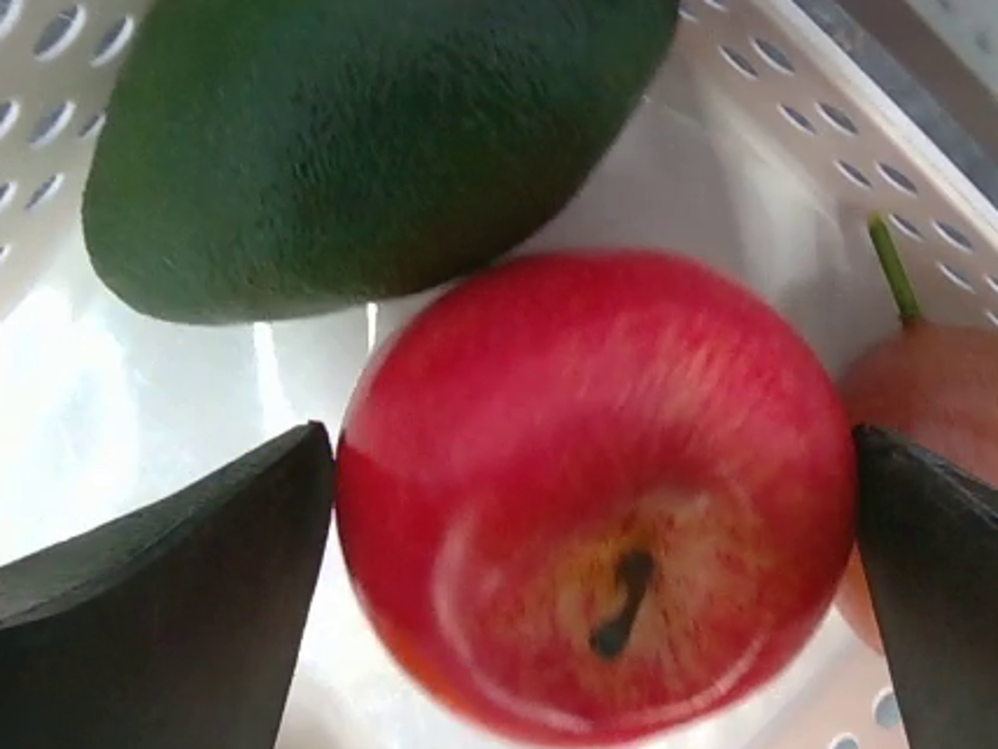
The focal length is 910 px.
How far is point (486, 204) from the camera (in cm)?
12.2
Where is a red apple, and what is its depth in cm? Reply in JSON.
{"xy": [595, 507], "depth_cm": 11.6}
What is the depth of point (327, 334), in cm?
18.0
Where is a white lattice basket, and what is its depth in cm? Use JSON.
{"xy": [22, 411], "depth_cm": 17.5}
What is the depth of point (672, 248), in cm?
18.5
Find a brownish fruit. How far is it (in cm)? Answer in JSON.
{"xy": [985, 400], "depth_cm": 15.2}
